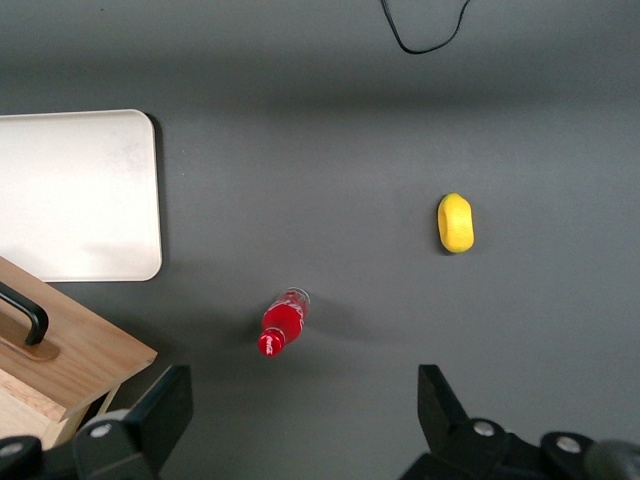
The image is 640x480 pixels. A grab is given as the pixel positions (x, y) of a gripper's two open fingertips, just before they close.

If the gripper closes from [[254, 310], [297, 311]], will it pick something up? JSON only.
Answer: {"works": false, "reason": "misses"}

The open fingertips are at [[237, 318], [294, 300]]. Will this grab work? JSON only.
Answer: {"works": false, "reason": "misses"}

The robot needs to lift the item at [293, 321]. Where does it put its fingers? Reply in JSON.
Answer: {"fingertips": [[253, 358], [305, 328]]}

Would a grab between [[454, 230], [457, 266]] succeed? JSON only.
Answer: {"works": false, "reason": "finger_hits_object"}

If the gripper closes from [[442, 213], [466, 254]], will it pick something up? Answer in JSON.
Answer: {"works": false, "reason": "finger_hits_object"}

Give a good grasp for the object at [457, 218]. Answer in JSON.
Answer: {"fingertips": [[443, 195], [460, 253]]}

